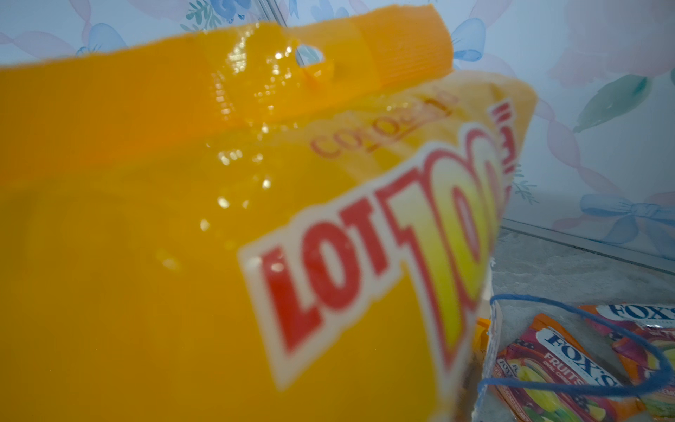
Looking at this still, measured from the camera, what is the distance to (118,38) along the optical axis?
0.462m

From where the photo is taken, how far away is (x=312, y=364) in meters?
0.071

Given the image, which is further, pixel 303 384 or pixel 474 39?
pixel 474 39

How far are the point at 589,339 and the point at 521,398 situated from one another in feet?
0.486

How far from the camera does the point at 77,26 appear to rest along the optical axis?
42.6 centimetres

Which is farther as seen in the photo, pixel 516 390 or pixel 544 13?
pixel 516 390

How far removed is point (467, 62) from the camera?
415mm

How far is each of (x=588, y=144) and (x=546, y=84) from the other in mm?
115

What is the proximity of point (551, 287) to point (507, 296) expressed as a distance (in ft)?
0.231

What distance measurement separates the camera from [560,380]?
1.103 feet

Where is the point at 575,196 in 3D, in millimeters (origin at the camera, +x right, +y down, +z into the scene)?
(475, -27, 437)

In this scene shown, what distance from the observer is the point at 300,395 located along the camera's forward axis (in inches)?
2.64

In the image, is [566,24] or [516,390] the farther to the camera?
[516,390]

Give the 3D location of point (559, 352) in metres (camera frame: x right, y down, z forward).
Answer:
(0.365, 0.199, 0.357)

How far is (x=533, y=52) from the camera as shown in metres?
0.351

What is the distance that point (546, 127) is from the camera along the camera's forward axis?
40.0cm

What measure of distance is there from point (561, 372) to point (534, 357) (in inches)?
1.19
